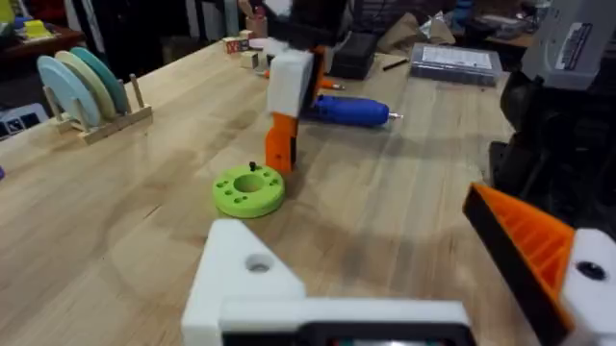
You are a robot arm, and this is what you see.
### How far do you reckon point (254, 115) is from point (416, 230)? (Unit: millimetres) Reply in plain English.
Measured in 3D, the distance from point (254, 115) to point (416, 230) is 354 mm.

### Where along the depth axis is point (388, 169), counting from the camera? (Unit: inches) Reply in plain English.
In camera coordinates, point (388, 169) has a depth of 19.9 in.

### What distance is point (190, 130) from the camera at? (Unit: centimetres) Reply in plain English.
Point (190, 130) is at a depth of 57.8 cm.

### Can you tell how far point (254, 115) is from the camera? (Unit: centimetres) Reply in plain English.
The distance from the camera to point (254, 115) is 62.6 cm.

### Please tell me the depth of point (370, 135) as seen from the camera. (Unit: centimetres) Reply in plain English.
Measured from the camera, point (370, 135) is 58.1 cm away.

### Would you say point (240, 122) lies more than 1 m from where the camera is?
no

